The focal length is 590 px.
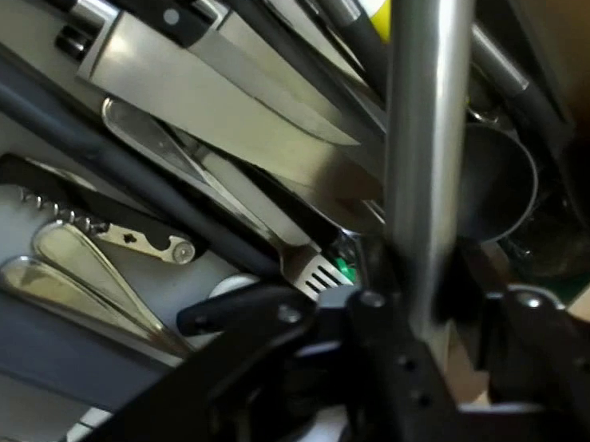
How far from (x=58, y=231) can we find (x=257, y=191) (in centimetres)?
11.3

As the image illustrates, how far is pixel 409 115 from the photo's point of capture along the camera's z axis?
14.3 cm

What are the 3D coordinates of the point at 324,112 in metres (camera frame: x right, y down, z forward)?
(0.017, -0.064, 0.343)

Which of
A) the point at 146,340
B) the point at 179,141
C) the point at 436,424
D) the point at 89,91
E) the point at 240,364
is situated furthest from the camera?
the point at 146,340

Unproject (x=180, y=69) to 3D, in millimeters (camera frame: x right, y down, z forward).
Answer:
(-57, -76, 295)

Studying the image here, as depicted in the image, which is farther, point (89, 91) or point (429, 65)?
point (89, 91)

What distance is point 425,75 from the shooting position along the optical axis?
138 millimetres

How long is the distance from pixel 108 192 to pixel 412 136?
226 millimetres

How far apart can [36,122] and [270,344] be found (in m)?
0.212

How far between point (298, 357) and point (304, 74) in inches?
9.55

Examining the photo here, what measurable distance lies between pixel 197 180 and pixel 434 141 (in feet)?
0.683

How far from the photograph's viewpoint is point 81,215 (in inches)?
12.50

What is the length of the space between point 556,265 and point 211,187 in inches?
11.21

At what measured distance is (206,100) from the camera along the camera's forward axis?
306mm

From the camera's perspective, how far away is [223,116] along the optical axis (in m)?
0.314

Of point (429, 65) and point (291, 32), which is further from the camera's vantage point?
point (291, 32)

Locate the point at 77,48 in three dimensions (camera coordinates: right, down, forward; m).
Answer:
(-0.101, -0.081, 0.274)

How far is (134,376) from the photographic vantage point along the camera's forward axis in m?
0.372

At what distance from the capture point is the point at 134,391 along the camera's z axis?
0.366 m

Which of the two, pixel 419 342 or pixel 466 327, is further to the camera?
pixel 466 327

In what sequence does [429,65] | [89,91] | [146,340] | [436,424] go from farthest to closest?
1. [146,340]
2. [89,91]
3. [429,65]
4. [436,424]

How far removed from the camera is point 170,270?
0.364 meters

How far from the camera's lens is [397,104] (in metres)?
0.145
